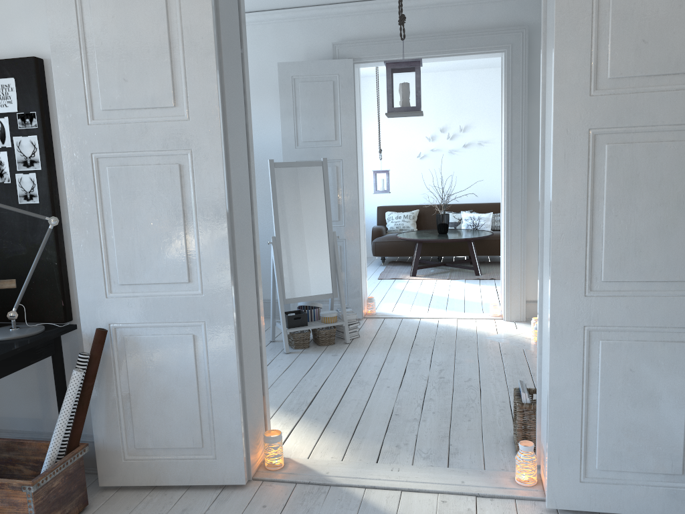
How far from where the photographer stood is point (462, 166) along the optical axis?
9.07 meters

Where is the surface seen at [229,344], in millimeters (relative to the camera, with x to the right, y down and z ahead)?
(-480, 326, 2528)

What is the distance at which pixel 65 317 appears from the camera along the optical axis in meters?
2.70

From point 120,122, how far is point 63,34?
400mm

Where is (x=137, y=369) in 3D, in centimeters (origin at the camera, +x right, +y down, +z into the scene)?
(-89, 44, 257)

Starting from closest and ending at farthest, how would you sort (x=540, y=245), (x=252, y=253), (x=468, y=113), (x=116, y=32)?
(x=116, y=32) < (x=540, y=245) < (x=252, y=253) < (x=468, y=113)

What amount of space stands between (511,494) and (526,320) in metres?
3.00

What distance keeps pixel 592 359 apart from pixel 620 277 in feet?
1.07

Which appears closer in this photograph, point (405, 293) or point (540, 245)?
point (540, 245)

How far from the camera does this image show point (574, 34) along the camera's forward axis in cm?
206

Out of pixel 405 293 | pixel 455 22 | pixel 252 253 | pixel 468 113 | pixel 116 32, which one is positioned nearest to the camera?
pixel 116 32

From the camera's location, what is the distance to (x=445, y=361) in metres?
4.27

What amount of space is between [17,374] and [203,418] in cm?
101

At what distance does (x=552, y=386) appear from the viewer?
2273 millimetres

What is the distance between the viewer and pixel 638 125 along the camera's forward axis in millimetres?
2065

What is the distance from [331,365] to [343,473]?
62.4 inches

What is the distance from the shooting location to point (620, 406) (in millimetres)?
2233

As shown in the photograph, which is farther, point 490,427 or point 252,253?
point 490,427

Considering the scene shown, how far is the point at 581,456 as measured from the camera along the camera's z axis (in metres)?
2.30

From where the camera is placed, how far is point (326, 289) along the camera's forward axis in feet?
15.9

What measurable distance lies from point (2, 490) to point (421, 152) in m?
7.81

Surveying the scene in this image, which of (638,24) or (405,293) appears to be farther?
(405,293)

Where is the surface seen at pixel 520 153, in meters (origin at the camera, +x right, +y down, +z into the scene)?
(1.52, -0.97, 5.05)
